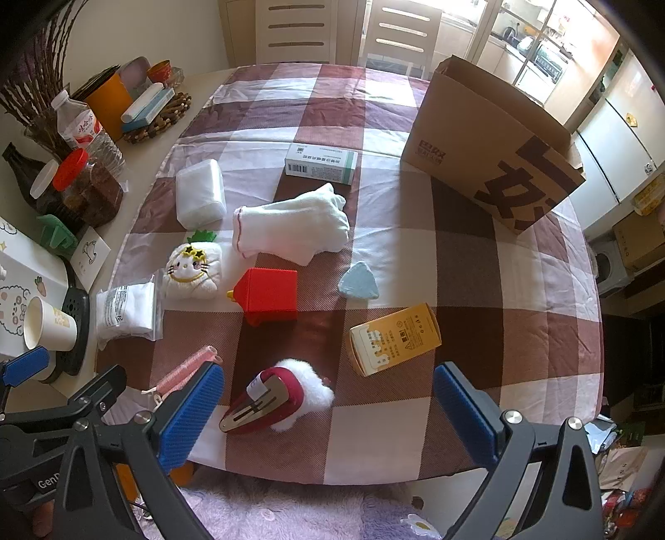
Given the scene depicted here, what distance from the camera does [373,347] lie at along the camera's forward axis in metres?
0.22

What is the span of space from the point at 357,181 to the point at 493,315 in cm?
25.7

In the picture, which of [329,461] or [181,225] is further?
[181,225]

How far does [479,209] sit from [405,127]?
0.644 feet

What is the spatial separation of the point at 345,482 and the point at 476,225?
0.38 meters

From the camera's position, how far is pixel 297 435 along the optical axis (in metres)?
0.23

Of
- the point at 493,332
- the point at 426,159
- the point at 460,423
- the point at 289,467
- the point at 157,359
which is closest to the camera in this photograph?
the point at 460,423

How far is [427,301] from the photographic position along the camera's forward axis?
0.28 m

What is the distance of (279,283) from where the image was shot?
0.746 ft

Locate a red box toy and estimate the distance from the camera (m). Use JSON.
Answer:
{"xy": [270, 295], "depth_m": 0.223}

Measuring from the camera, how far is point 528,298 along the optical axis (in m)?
0.29

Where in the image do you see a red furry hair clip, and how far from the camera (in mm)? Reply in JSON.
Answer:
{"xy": [274, 398], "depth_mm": 199}

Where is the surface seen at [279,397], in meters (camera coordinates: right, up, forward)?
(-0.039, -0.091, 0.196)

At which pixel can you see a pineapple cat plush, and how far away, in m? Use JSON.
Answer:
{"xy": [191, 266], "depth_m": 0.243}

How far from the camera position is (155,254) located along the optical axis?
0.923 feet

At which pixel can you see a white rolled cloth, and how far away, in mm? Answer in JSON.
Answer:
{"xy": [290, 226], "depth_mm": 258}

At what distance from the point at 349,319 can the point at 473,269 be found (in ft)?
0.59

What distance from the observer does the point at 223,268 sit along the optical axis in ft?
0.92

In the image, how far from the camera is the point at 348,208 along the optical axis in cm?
31.2

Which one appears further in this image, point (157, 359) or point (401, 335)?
point (157, 359)

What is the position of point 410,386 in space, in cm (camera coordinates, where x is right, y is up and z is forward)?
(9.0, -10.6, 25.2)

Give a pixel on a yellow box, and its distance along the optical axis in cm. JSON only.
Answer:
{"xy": [395, 339], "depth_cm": 22.0}

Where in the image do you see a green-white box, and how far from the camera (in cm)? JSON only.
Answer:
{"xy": [322, 162], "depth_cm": 29.6}
